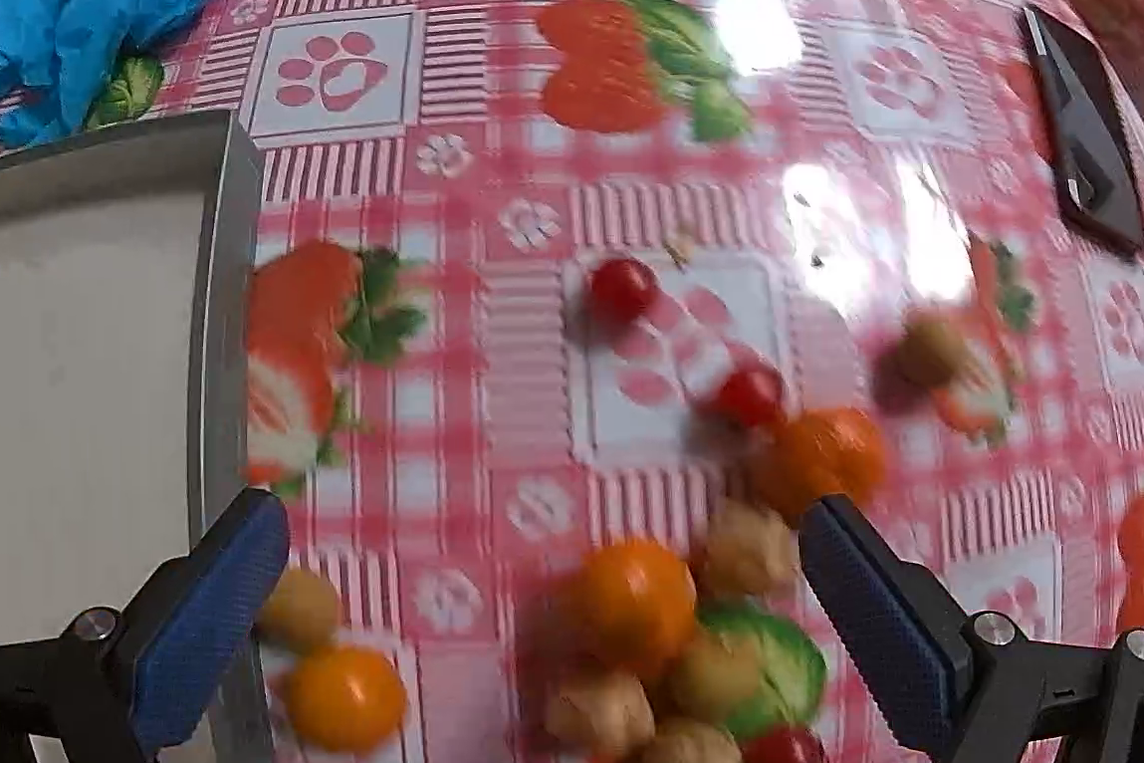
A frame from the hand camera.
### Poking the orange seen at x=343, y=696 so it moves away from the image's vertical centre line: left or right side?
Right

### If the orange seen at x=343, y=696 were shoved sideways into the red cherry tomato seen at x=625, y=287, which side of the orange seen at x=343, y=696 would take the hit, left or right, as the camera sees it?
Right

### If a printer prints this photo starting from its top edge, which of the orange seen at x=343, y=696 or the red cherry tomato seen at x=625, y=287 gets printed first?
The red cherry tomato

